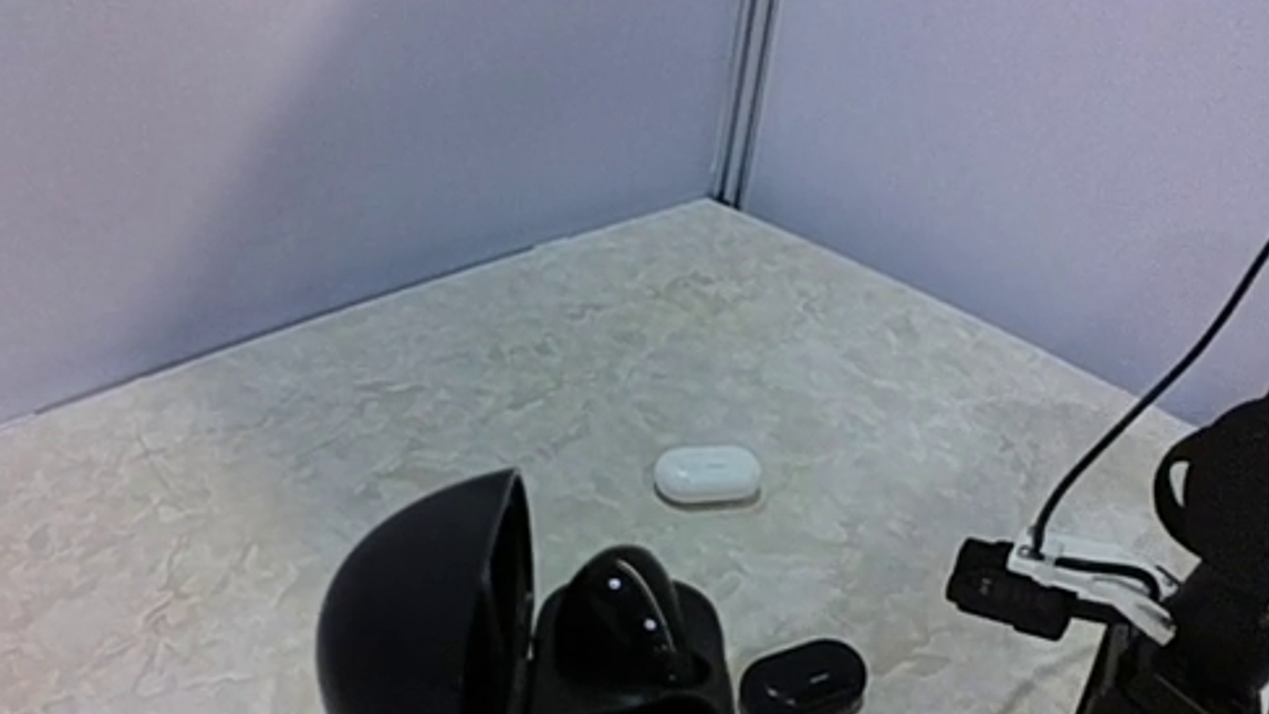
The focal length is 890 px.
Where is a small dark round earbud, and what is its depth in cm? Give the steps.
Pixel: (618, 626)
Edges: (625, 548), (625, 681)
Size in pixels = 681 − 548 = 133 px
Actual size ≈ 1.4 cm
Depth = focal length × actual size ÷ size in pixels = 890 × 1.4 ÷ 133 = 9.4 cm
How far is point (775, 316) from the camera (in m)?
0.77
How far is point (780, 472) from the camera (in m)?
0.57
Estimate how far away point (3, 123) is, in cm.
44.3
